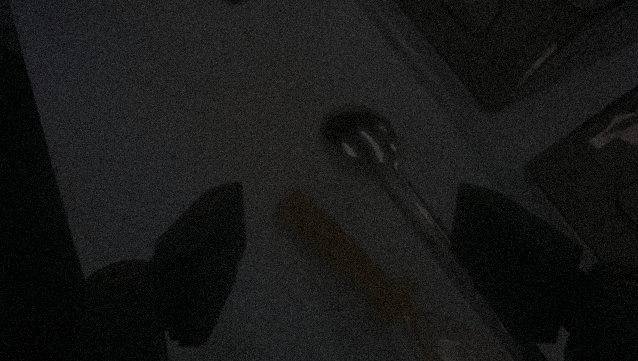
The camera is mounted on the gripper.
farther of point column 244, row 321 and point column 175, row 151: point column 175, row 151
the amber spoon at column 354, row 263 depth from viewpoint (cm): 15.8
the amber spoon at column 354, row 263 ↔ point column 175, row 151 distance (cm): 11.9
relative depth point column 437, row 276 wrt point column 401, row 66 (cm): -4.9
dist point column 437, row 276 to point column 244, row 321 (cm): 10.0
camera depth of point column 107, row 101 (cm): 19.7
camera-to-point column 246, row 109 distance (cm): 20.1
